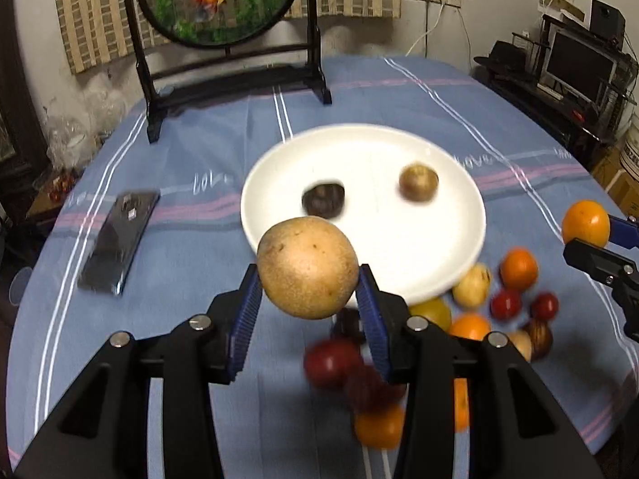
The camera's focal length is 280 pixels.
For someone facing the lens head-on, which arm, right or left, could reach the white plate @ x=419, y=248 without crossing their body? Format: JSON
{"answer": "left"}
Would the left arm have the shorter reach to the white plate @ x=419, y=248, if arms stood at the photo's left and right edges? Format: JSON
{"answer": "no"}
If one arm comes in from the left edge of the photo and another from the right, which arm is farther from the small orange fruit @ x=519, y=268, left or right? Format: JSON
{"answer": "left"}
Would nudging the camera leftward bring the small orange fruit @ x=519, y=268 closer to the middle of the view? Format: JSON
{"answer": "no"}
